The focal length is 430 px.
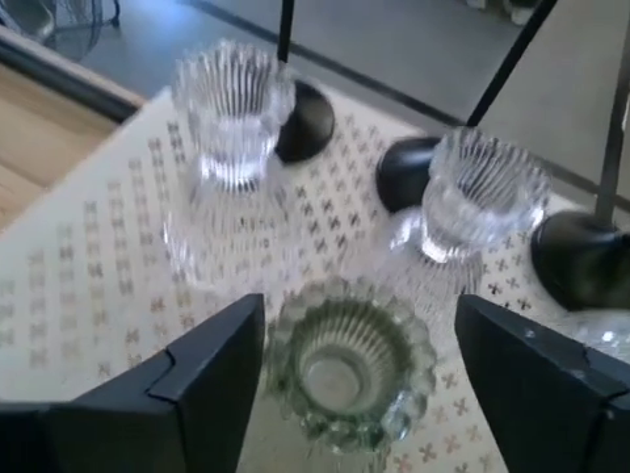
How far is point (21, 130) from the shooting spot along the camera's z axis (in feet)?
1.348

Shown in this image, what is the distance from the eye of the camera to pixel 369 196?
0.230 m

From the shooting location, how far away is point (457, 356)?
183mm

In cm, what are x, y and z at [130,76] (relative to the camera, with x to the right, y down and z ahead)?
(-71.7, -62.2, 167.0)

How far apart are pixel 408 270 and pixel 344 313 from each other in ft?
0.239

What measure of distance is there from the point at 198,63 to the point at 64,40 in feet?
5.693

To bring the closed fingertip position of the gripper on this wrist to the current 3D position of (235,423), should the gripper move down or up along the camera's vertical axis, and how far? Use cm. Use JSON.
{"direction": "down", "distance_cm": 1.8}

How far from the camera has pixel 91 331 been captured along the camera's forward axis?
169mm

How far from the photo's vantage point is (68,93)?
0.434 metres

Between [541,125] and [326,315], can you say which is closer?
[326,315]

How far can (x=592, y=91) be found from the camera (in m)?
2.129

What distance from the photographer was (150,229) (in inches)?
7.81

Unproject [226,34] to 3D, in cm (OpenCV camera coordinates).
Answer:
(-39.0, -89.2, 188.5)

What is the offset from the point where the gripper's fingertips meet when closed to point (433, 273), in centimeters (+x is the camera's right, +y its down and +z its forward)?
(3.2, -0.4, 5.4)

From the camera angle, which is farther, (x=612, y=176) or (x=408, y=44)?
(x=408, y=44)

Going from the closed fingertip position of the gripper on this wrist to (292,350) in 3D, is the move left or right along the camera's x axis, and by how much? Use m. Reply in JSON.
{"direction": "left", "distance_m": 0.019}

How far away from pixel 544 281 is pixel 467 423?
9.0 cm

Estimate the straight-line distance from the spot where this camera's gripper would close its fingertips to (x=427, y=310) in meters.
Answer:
0.074

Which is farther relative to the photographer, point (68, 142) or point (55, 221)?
point (68, 142)

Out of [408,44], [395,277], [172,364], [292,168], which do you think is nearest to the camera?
[172,364]

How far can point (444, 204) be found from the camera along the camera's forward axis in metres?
0.130

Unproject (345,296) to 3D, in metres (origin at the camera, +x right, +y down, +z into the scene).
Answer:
(0.007, 0.014, 0.100)

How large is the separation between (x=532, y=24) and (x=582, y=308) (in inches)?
5.33

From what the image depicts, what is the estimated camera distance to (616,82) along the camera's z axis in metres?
2.200

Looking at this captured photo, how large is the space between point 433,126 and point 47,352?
1825 millimetres

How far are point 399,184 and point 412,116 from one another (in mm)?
1708

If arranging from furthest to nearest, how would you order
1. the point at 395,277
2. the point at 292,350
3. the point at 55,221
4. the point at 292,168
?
1. the point at 292,168
2. the point at 55,221
3. the point at 395,277
4. the point at 292,350
